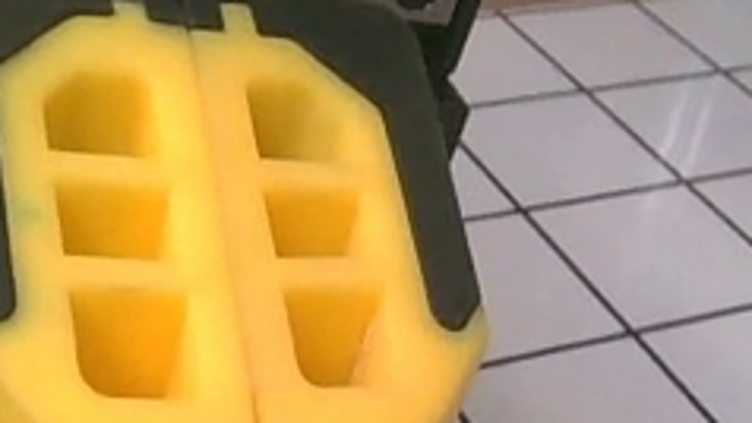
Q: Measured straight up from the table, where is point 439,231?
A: Its height is 10.6 inches.
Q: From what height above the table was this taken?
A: The camera is at 13.3 inches.
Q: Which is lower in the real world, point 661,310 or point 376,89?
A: Point 661,310 is lower.
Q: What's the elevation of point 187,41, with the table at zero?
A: It's 11.1 inches up.
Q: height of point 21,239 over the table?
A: It's 10.9 inches up.
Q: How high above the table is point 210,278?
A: Its height is 10.7 inches.
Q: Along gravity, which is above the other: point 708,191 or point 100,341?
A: Point 100,341 is higher.
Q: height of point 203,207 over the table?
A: It's 10.8 inches up.
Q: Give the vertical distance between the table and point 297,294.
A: Its height is 10.6 inches.
